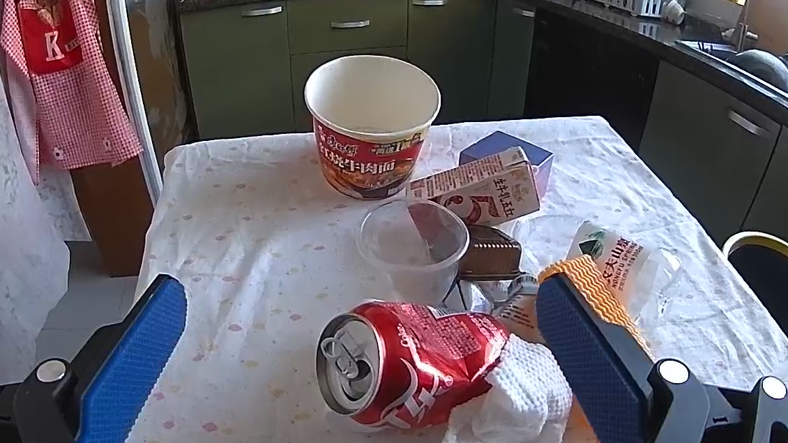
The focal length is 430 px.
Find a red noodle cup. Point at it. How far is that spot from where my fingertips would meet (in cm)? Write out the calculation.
Where the fingertips would meet: pixel (353, 275), depth ≈ 13.1 cm
Red noodle cup: pixel (372, 107), depth ≈ 46.4 cm
Ahead = object depth - fingertip depth = 46.4 - 13.1 = 33.3 cm
Right of the fingertips ≈ 2.0 cm
Down from the fingertips ≈ -9.5 cm
Distance = √(ahead² + right² + down²) = √(33.3² + 2.0² + (-9.5)²) = 34.7 cm
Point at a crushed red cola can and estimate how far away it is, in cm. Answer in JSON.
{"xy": [391, 365], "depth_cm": 18.2}
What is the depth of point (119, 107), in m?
0.93
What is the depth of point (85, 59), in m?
0.84
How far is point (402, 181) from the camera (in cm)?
45.9
